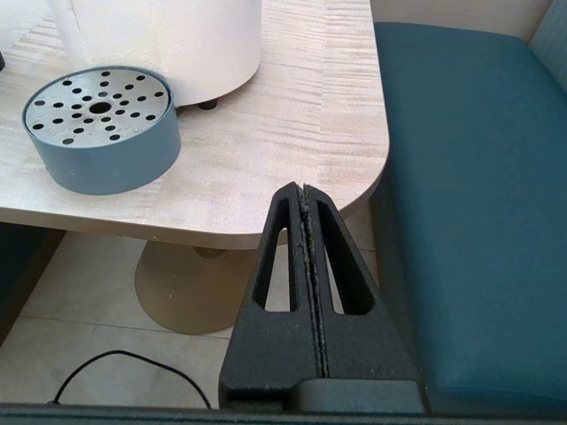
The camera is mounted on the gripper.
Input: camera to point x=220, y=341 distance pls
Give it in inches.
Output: 39.6 inches
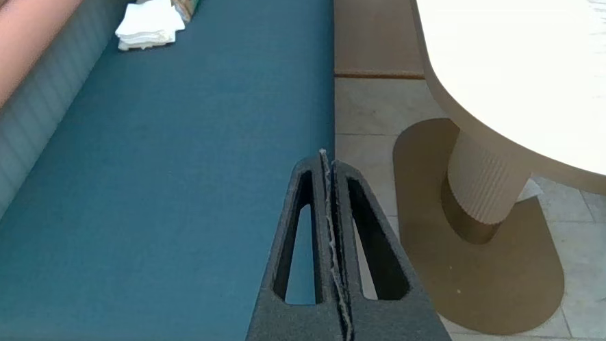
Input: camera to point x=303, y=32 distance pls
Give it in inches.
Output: 40.8 inches
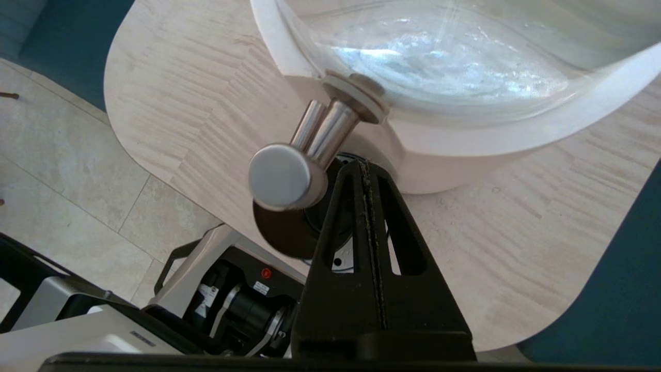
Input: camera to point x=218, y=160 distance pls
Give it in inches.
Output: 16.4 inches
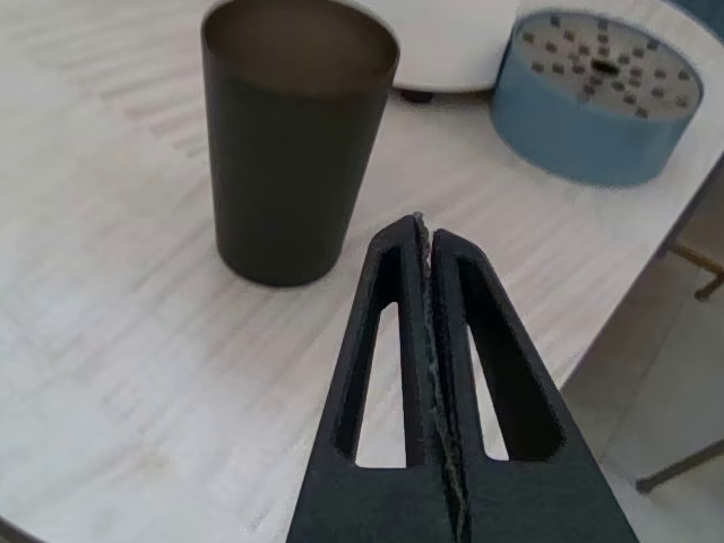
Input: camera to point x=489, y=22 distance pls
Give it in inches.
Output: 17.7 inches
